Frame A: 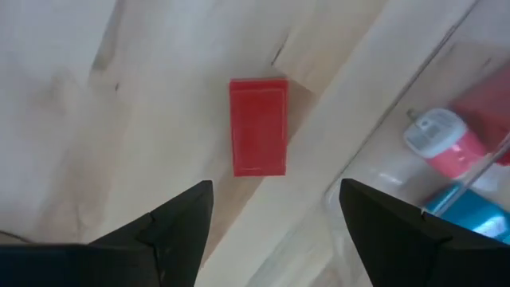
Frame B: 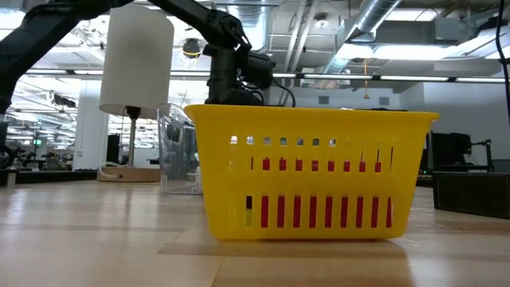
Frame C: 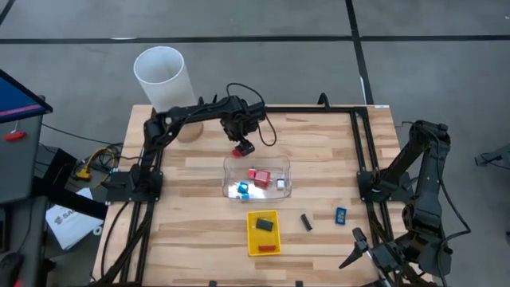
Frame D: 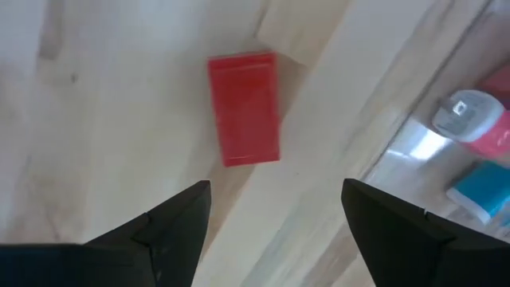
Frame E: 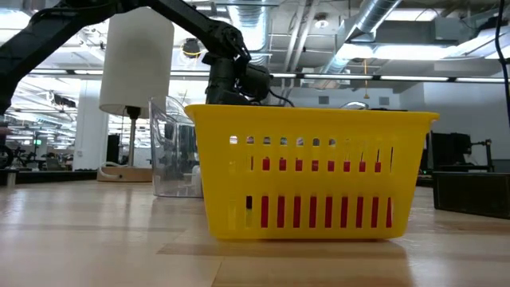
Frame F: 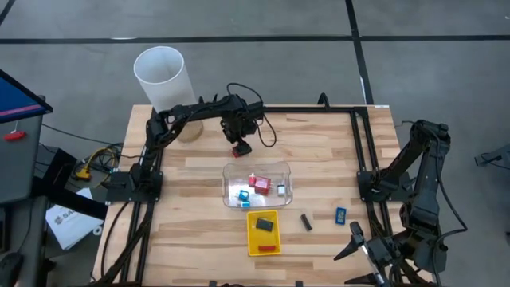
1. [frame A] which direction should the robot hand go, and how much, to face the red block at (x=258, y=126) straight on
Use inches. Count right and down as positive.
(-0.4, -0.4)
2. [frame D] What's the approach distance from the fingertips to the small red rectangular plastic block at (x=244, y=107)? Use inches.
1.9
